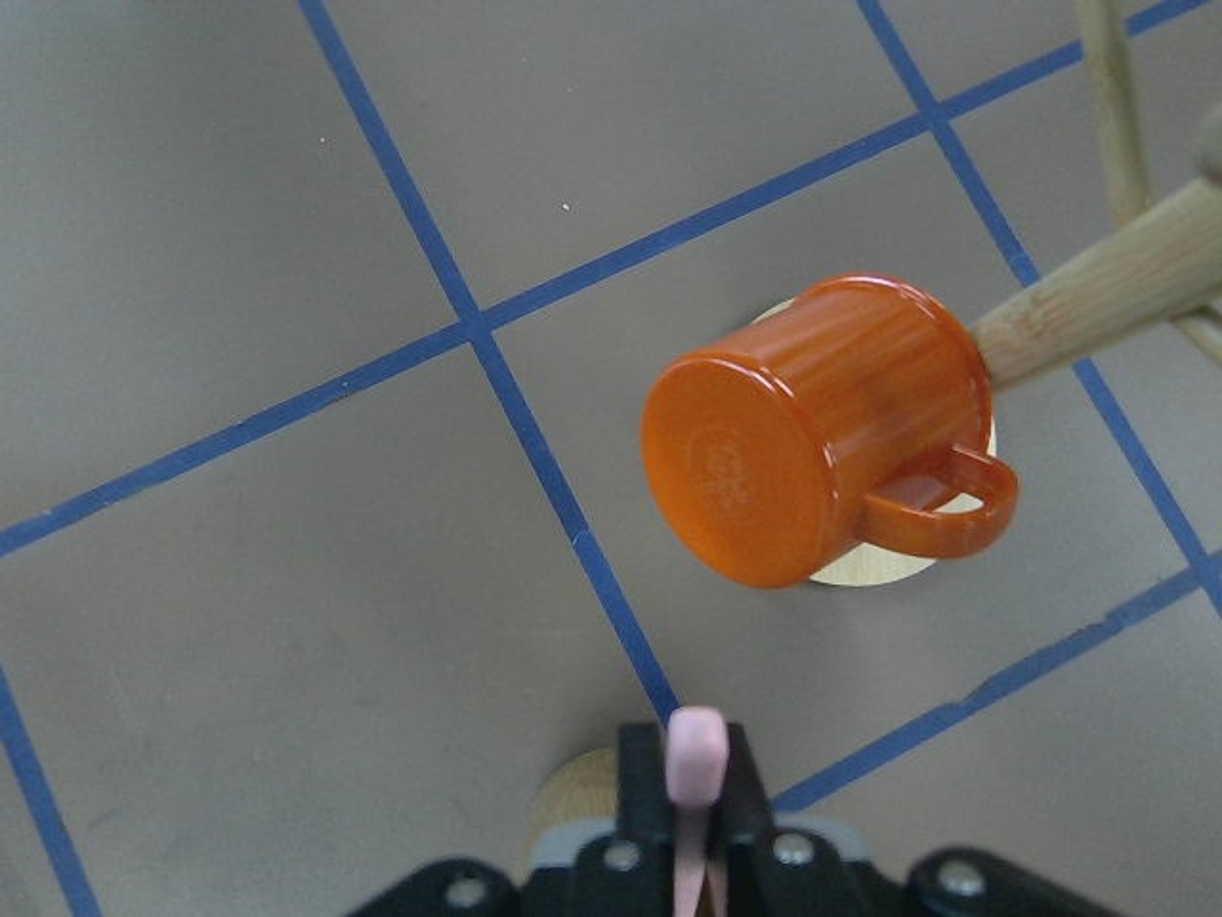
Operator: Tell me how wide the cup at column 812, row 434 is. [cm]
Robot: 6.6
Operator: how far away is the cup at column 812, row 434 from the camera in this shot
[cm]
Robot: 20.6
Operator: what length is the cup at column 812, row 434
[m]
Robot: 0.094
